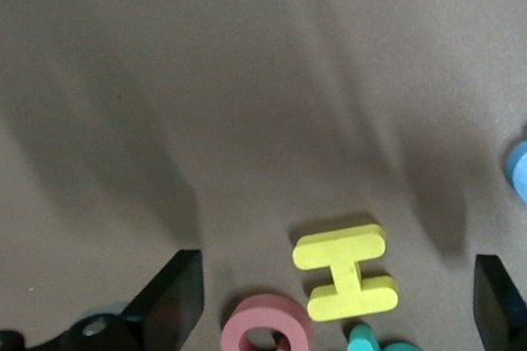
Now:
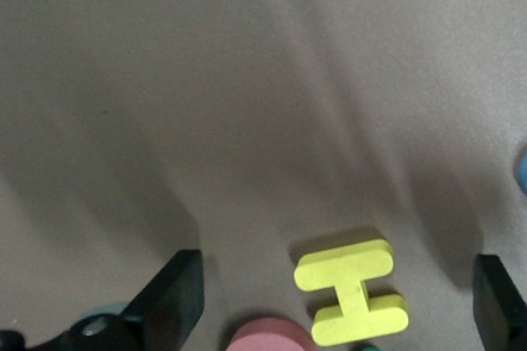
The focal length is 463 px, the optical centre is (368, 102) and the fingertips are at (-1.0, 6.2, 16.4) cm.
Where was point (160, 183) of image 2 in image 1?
[169, 165]
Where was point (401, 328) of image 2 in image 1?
[391, 307]
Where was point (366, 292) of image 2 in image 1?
[360, 272]
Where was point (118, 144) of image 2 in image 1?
[132, 127]
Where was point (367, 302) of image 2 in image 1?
[360, 282]
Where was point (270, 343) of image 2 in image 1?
[268, 317]
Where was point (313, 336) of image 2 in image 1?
[309, 311]
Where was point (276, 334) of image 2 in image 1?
[274, 309]
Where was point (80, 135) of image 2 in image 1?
[96, 117]
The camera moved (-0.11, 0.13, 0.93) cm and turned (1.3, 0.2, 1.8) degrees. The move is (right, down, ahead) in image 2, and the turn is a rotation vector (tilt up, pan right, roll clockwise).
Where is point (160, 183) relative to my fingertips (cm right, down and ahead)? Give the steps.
In image 1: (169, 165)
Lens distortion: small
Without the rotation = (169, 165) rotated by (-1.3, -0.2, -1.8) degrees = (169, 182)
Disparity in x = 169 - 160 = 9 px, too small to triangulate
Depth ≈ 14.8 cm
Right of the camera = (x - centre x) * depth / focal length = (160 - 368) * 14.8 / 463 = -6.6 cm
Down from the camera = (y - centre y) * depth / focal length = (183 - 102) * 14.8 / 463 = 2.6 cm
Offset = (right, down, depth) - fingertips = (-6.6, 2.6, 14.8) - (-1.0, 6.2, 16.4) = (-5.6, -3.6, -1.6) cm
Would the fingertips close on that exact spot? no
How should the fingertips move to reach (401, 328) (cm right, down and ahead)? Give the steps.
In image 1: (391, 307)
Lens distortion: small
Without the rotation = (391, 307) rotated by (-1.3, -0.2, -1.8) degrees = (396, 319)
Disparity in y = 319 - 328 = -9 px, too small to triangulate
Depth ≈ 14.7 cm
Right of the camera = (x - centre x) * depth / focal length = (401 - 368) * 14.7 / 463 = 1.0 cm
Down from the camera = (y - centre y) * depth / focal length = (328 - 102) * 14.7 / 463 = 7.2 cm
Offset = (right, down, depth) - fingertips = (1.0, 7.2, 14.7) - (-1.0, 6.2, 16.4) = (2.0, 1.0, -1.7) cm
Would the fingertips close on that exact spot? maybe
